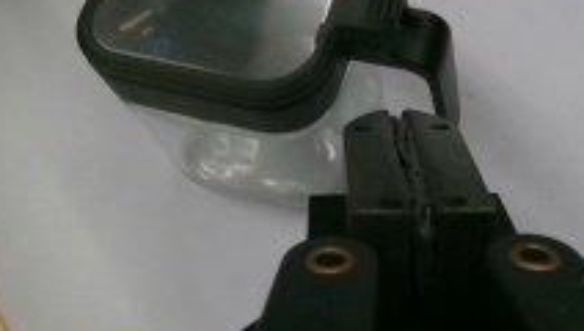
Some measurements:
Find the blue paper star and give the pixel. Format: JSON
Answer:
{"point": null}
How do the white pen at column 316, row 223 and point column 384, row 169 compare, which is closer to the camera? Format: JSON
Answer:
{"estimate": null}
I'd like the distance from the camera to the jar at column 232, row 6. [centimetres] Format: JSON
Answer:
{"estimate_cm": 16.1}
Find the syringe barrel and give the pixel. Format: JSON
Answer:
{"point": null}
